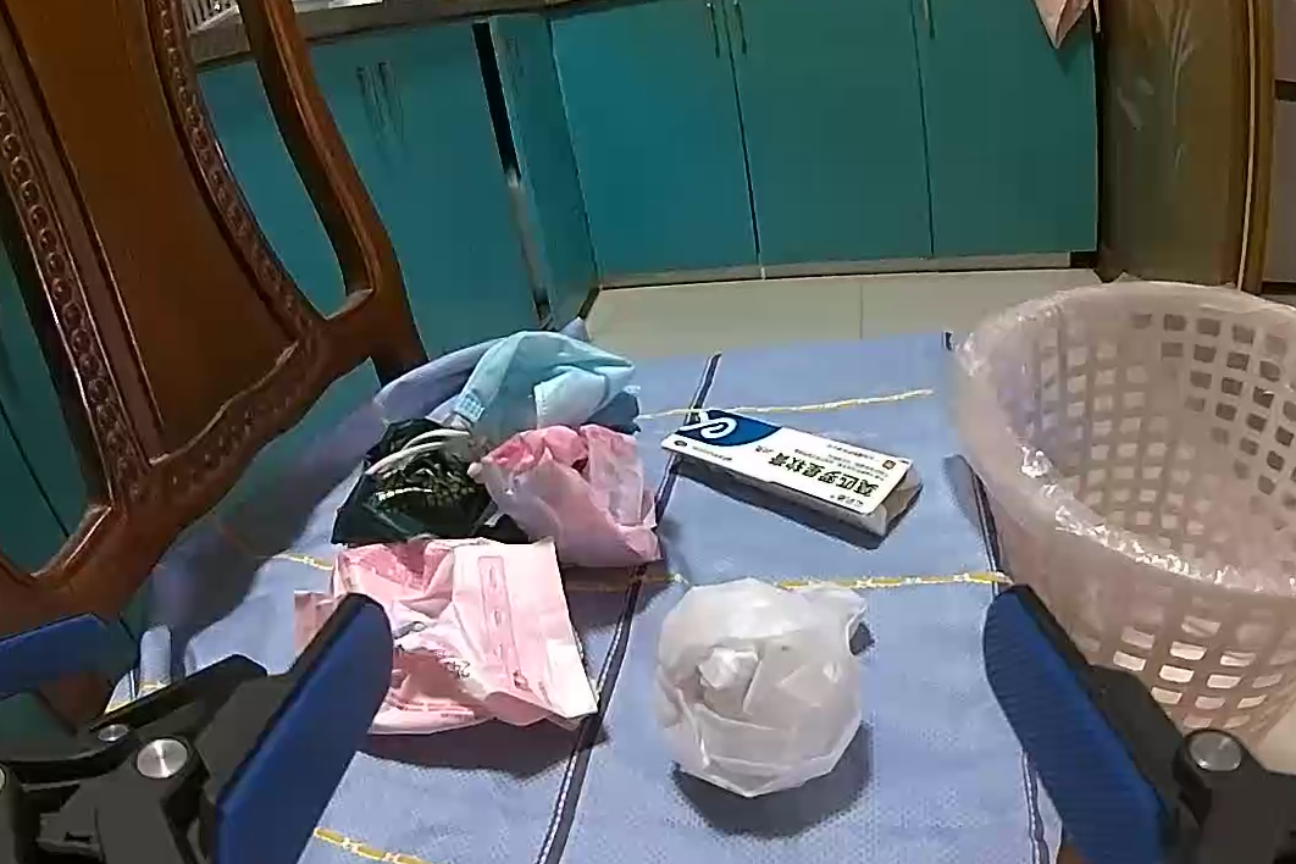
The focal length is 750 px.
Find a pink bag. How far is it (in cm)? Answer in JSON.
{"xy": [571, 486], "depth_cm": 29.4}
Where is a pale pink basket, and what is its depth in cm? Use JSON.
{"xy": [1208, 475], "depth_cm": 42.1}
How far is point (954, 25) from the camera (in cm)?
143.5
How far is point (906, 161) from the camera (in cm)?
161.6
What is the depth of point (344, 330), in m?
0.477
